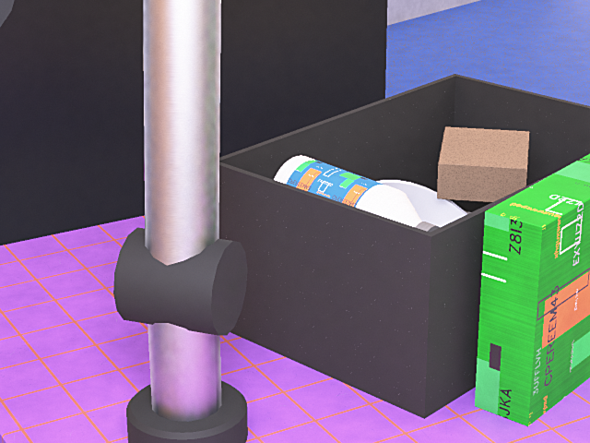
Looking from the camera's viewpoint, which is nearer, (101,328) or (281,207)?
(281,207)

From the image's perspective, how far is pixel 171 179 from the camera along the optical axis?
1.024 meters

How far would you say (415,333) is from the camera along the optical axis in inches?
44.96

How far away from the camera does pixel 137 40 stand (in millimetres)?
1782

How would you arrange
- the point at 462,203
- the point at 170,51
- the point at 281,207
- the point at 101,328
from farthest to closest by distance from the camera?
the point at 462,203
the point at 101,328
the point at 281,207
the point at 170,51

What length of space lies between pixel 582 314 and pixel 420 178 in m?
0.372

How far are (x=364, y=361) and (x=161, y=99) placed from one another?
326 millimetres

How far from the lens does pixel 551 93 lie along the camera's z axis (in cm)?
500.5

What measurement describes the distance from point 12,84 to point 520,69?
3.805m

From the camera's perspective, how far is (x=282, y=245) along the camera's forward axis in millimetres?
1225

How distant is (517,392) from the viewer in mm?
1146

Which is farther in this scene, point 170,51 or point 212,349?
point 212,349

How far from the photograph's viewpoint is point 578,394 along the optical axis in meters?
1.201

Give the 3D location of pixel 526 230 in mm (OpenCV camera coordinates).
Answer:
(186, 7, 1090)

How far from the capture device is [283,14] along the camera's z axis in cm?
187.8

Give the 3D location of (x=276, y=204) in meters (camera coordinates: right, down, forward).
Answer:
(-0.017, -0.015, 1.215)

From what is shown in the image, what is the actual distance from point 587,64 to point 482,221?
4368 mm

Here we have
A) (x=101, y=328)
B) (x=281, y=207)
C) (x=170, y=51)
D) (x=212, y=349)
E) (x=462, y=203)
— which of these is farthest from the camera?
(x=462, y=203)

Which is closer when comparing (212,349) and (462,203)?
(212,349)

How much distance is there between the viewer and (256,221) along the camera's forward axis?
1.239m

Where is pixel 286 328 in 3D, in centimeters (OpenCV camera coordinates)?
(-0.8, 9.8, 125.4)

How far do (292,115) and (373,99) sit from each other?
0.137 m

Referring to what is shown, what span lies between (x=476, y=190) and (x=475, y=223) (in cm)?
19.6
